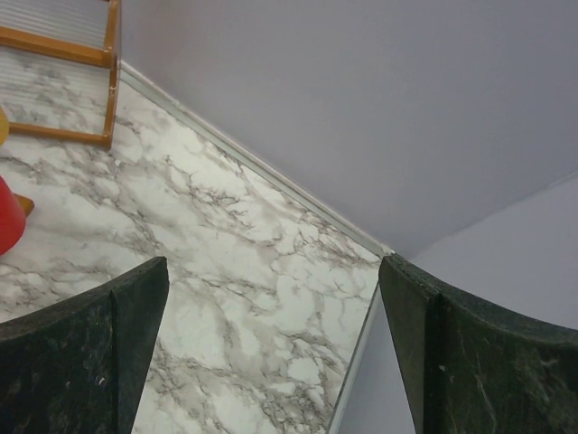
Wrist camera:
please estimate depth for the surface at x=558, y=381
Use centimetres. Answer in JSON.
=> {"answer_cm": 5.5}
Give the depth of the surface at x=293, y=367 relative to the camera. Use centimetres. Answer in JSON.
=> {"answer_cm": 56.5}
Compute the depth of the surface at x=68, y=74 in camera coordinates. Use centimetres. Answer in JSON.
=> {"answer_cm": 61.4}
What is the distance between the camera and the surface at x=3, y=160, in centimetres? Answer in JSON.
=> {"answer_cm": 51.7}
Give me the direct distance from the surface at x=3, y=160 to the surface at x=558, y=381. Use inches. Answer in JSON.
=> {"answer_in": 26.2}
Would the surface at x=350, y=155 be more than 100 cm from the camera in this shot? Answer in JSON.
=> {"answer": false}
